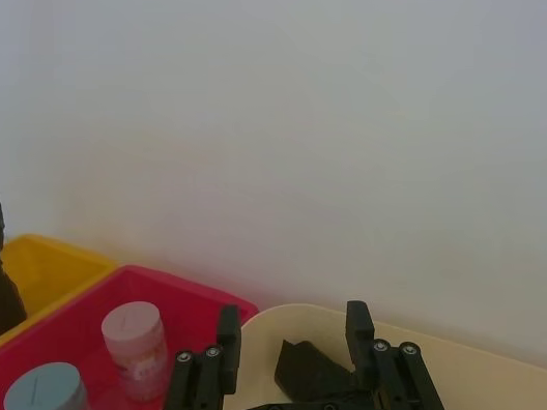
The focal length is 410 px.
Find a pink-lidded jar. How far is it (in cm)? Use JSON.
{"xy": [133, 329], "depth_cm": 34.6}
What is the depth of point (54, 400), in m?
0.28
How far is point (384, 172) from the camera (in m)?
0.34
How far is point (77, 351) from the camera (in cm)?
41.1
